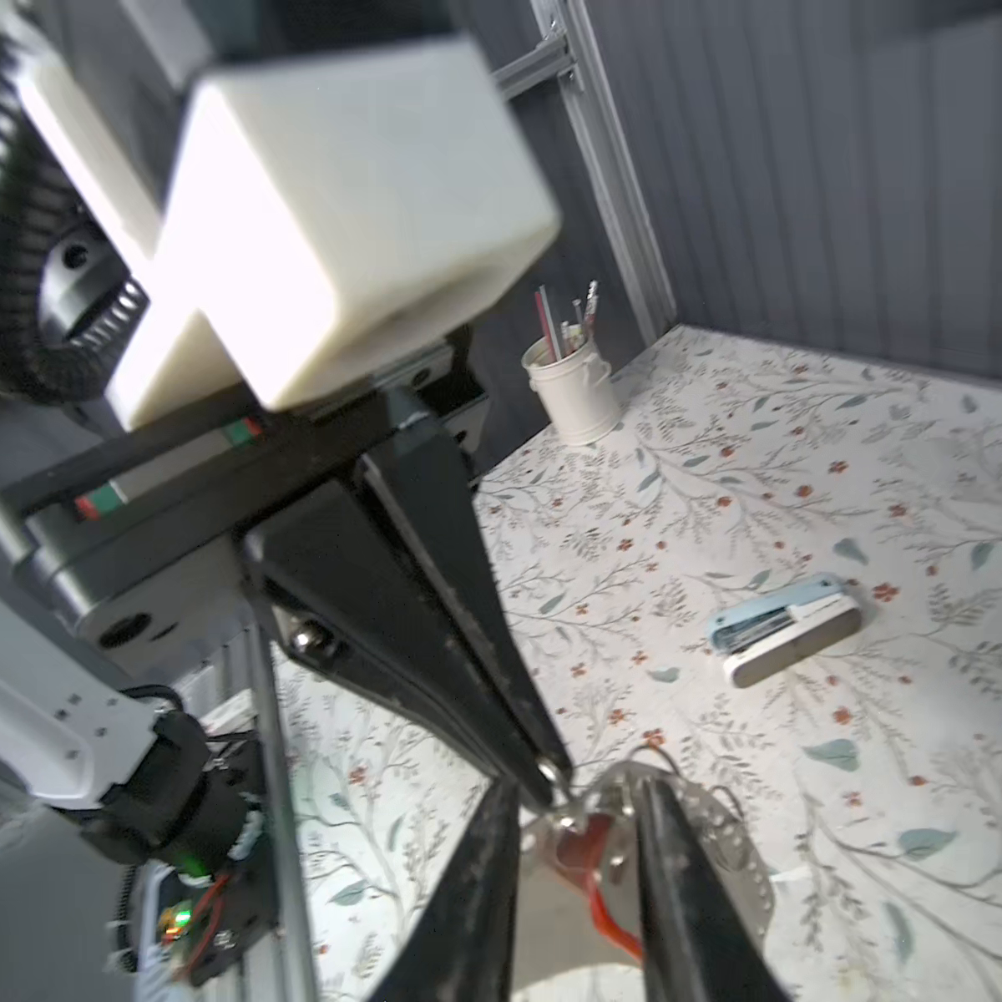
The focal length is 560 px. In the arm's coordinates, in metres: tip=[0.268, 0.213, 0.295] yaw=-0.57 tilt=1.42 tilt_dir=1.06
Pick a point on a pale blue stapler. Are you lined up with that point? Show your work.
Pale blue stapler: at (786, 624)
Where the gripper would land, going straight down: below the picture
Offset right in the picture ≈ 0.063 m
Offset up in the picture ≈ 0.227 m
Picture right, in the arm's axes = (cos(yaw), sin(yaw)) = (cos(-0.57), sin(-0.57)) = (0.842, -0.540)
Picture up, in the arm's axes = (-sin(yaw), cos(yaw)) = (0.540, 0.842)
Move = offset right × picture right + offset up × picture up = 0.063 × (0.842, -0.540) + 0.227 × (0.540, 0.842) = (0.176, 0.157) m
Goal = tip + move = (0.268, 0.213) + (0.176, 0.157) = (0.444, 0.370) m
Length of the move = √(0.176² + 0.157²) = 0.236 m
Lined up (within 0.02 m)? 0.236 ≥ 0.02, so no
